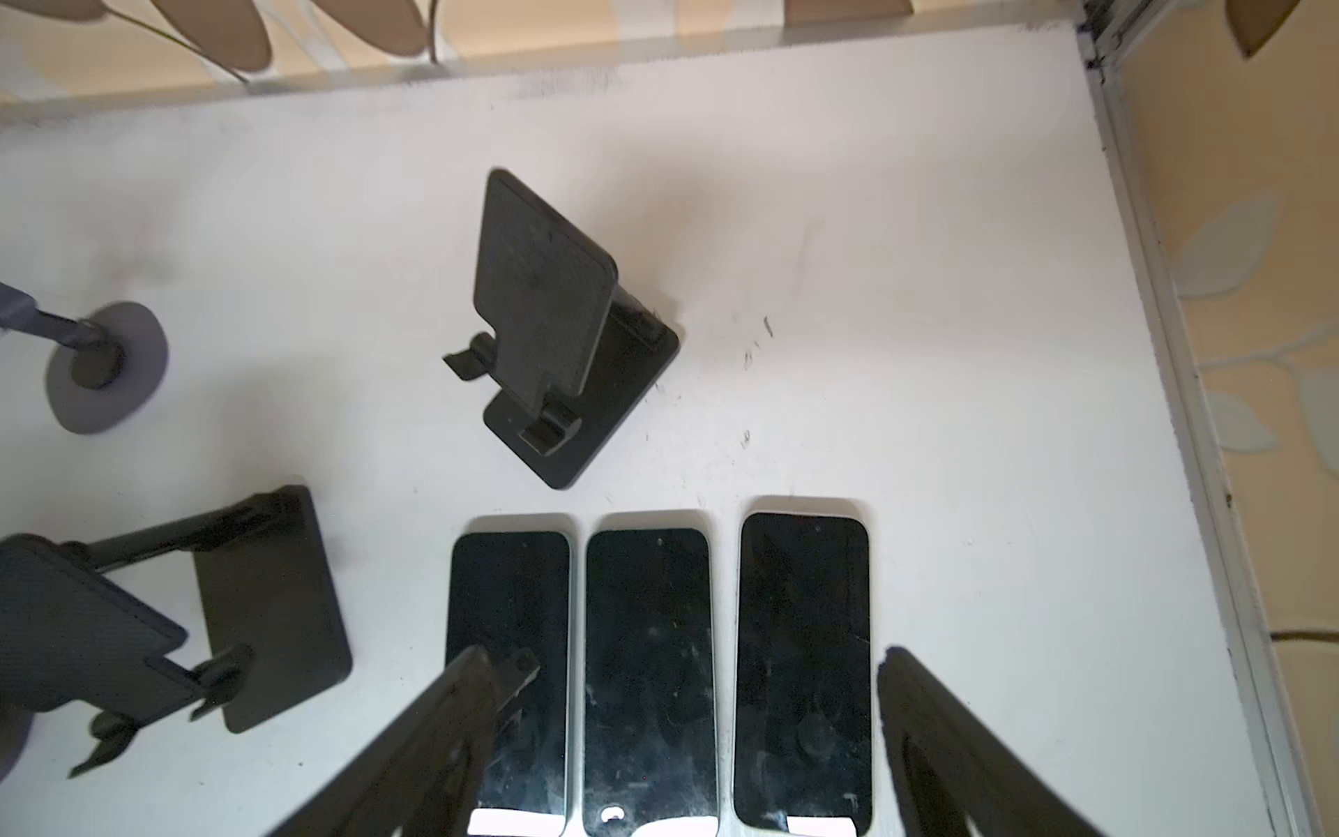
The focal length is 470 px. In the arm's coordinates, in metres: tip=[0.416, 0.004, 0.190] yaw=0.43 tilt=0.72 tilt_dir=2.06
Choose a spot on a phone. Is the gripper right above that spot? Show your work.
Phone: pixel (802, 684)
Going straight down, the gripper lands at: (697, 585)
Offset right in the picture ~ 0.054 m
Offset up in the picture ~ -0.047 m
Picture right, in the arm's axes = (cos(yaw), sin(yaw)) = (cos(0.43), sin(0.43)) = (0.909, 0.417)
Picture up, in the arm's axes = (-sin(yaw), cos(yaw)) = (-0.417, 0.909)
Move = offset right * picture right + offset up * picture up = 0.054 * (0.909, 0.417) + (-0.047) * (-0.417, 0.909) = (0.069, -0.020) m
New position = tip + move = (0.416, 0.004) + (0.069, -0.020) = (0.485, -0.016) m
Length of the move = sqrt(0.069**2 + (-0.020)**2) = 0.072 m
Lined up (within 0.02 m)? 0.072 >= 0.02, so no
